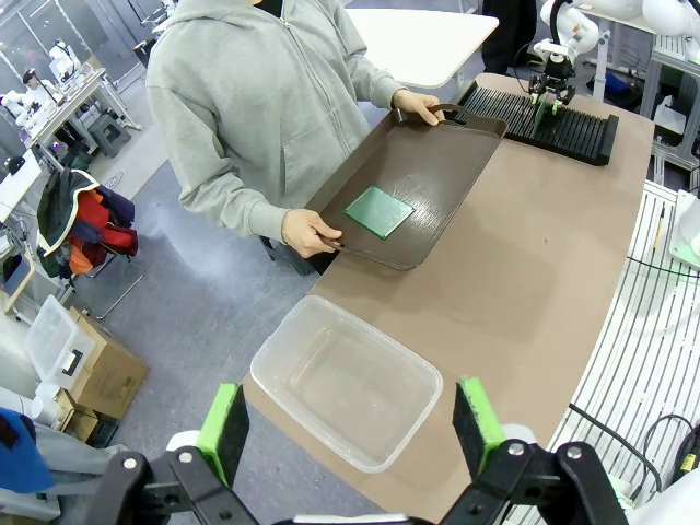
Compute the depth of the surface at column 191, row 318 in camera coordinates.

It's roughly 2.130 metres from the lens.

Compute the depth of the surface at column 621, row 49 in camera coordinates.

It's roughly 2.336 metres from the lens.

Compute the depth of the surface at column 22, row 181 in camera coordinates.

It's roughly 2.244 metres from the lens.

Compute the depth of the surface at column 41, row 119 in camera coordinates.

It's roughly 2.890 metres from the lens.

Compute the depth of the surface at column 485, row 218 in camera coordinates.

It's roughly 0.862 metres from the lens.

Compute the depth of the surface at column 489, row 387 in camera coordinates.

It's roughly 0.669 metres from the lens.

